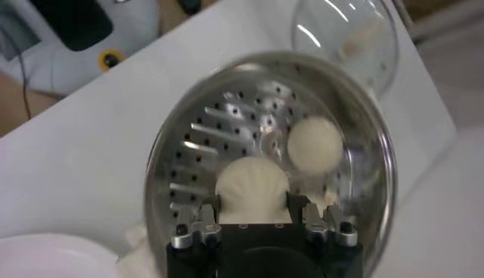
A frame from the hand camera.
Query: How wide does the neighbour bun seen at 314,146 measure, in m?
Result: 0.074
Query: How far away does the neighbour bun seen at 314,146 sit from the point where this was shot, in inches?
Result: 12.7
